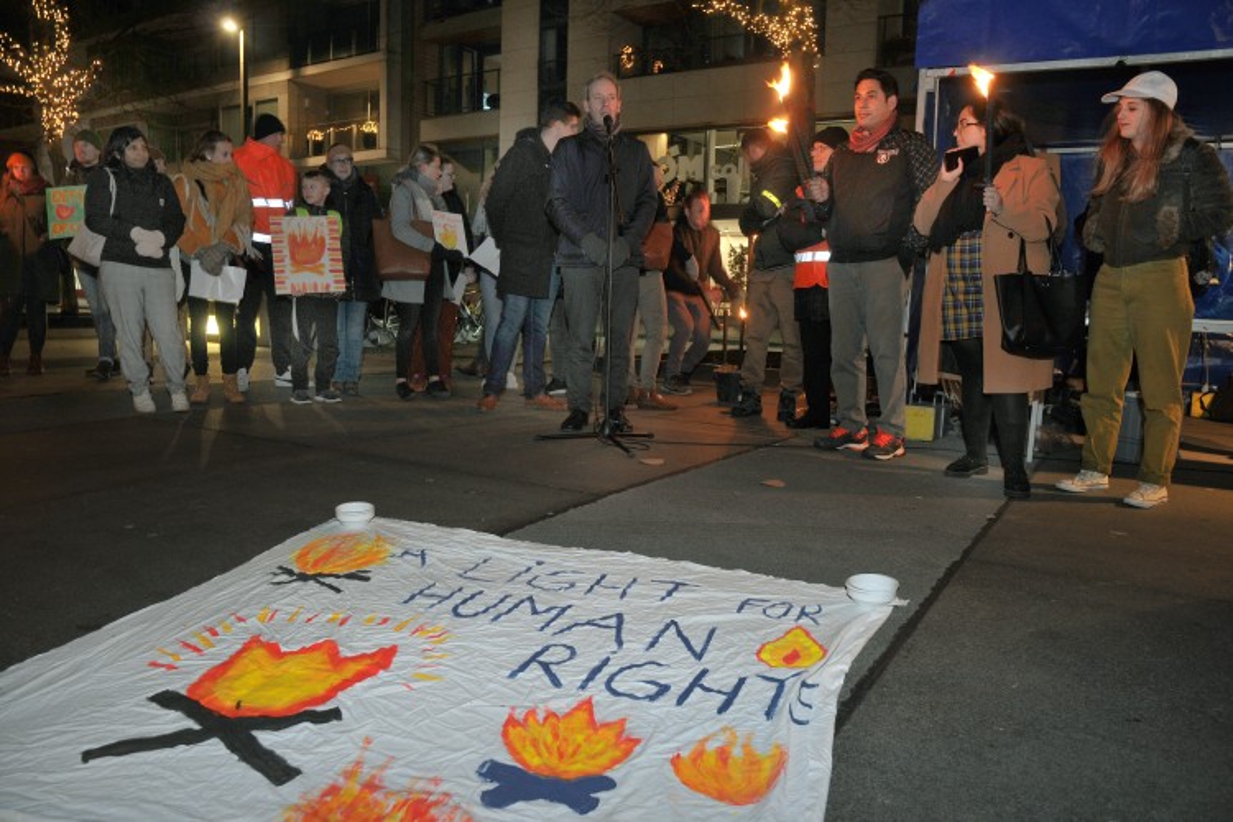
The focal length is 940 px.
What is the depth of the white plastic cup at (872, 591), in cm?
266.2
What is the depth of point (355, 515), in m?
3.36
